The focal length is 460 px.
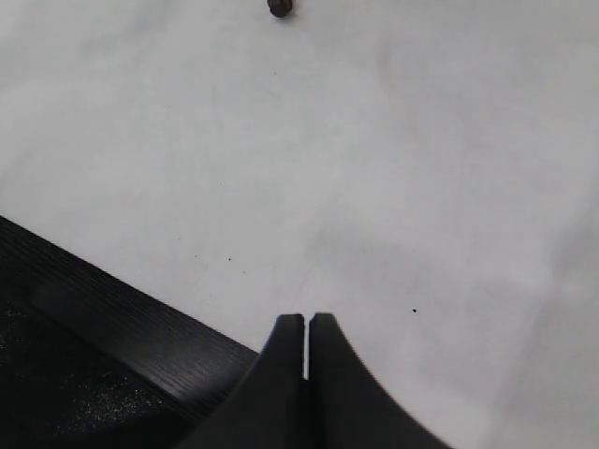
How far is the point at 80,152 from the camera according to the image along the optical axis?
341 millimetres

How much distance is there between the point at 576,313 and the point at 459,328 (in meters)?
0.07

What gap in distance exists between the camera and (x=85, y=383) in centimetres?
28.9

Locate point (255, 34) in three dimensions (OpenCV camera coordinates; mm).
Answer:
(-37, -128, 345)

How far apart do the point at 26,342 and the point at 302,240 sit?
19.2cm

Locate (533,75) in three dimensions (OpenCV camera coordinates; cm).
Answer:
(15.5, -8.7, 31.1)

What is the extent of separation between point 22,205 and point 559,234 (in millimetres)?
364

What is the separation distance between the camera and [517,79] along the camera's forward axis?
0.31 meters

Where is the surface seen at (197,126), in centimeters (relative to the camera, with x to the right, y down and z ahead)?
(-7.7, -5.7, 33.3)

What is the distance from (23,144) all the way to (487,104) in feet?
1.11

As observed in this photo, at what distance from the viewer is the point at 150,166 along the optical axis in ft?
1.08

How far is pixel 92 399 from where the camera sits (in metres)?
0.29

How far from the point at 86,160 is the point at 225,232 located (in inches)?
4.79

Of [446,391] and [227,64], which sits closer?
[446,391]

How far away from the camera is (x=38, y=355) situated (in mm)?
297

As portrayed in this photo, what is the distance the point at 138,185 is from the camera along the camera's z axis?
0.33 meters

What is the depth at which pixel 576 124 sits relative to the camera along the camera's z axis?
298 mm

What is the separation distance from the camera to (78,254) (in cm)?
31.7

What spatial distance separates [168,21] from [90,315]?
0.23 meters
